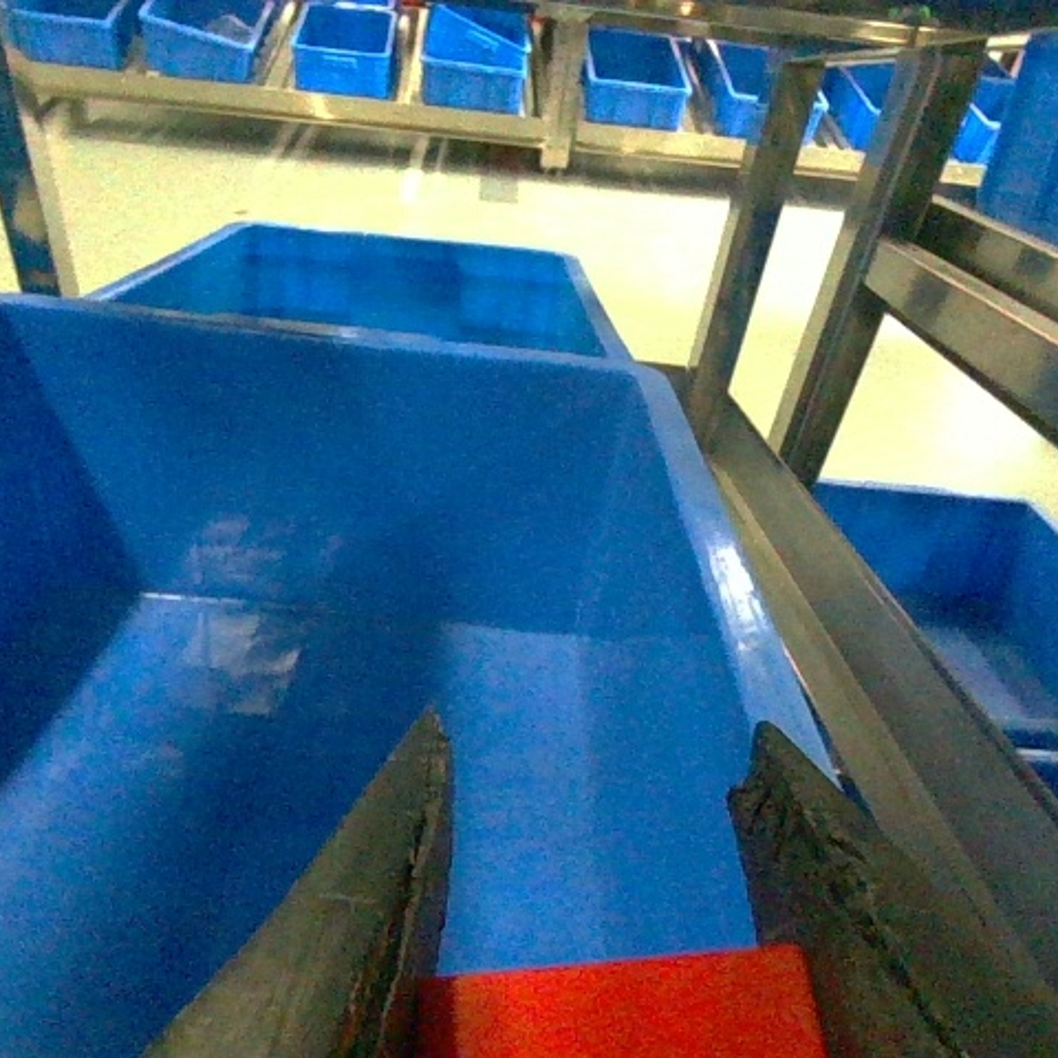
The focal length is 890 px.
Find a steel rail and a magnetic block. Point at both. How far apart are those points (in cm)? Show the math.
Steel rail: at (854, 640), depth ~ 57.0 cm
Magnetic block: at (622, 1003), depth ~ 6.8 cm
Difference across the image ~ 20.9 cm
Depth difference = 57.0 - 6.8 = 50.2 cm
Total distance = sqrt(difference across the image**2 + depth difference**2) = sqrt(20.9**2 + 50.2**2) = 54.4 cm
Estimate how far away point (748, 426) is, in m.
0.813
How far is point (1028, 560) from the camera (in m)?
1.156
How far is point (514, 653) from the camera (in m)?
0.513
